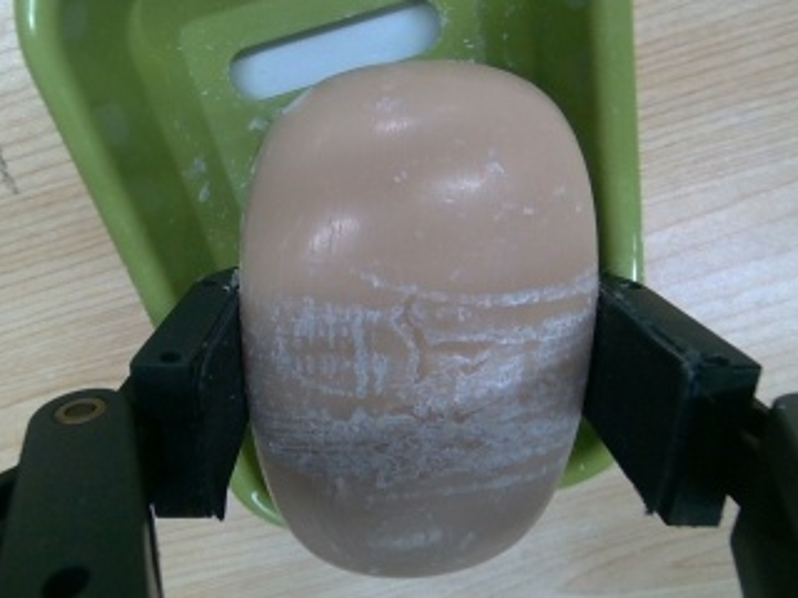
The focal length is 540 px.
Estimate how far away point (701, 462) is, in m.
0.066
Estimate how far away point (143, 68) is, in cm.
10.2
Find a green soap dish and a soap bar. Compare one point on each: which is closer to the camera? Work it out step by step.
Green soap dish: pixel (128, 58), depth ~ 9.8 cm
Soap bar: pixel (420, 245), depth ~ 6.4 cm
Compare the depths: 6.4 < 9.8
Closer to the camera: soap bar
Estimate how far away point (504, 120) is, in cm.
6.6
